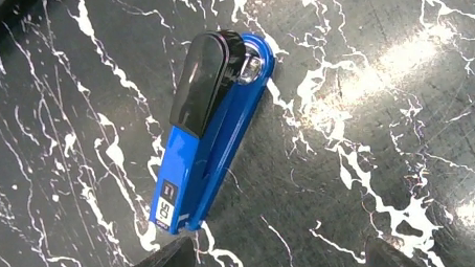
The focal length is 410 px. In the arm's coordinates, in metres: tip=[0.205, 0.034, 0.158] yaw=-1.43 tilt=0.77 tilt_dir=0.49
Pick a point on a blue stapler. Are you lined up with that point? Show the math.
Blue stapler: pixel (229, 65)
Spot straight below the gripper: (346, 193)
Gap right in the picture ≈ -0.060 m
Gap up in the picture ≈ 0.080 m
Picture right, in the arm's axes = (cos(yaw), sin(yaw)) = (cos(-1.43), sin(-1.43)) = (0.140, -0.990)
Picture up, in the arm's axes = (-sin(yaw), cos(yaw)) = (0.990, 0.140)
Move = gap right · picture right + gap up · picture up = -0.060 · (0.140, -0.990) + 0.080 · (0.990, 0.140) = (0.071, 0.071) m
Target = tip + move = (0.205, 0.034) + (0.071, 0.071) = (0.276, 0.105) m
Length of the move = √(0.071² + 0.071²) = 0.100 m
Lined up (within 0.02 m)? 0.100 ≥ 0.02, so no
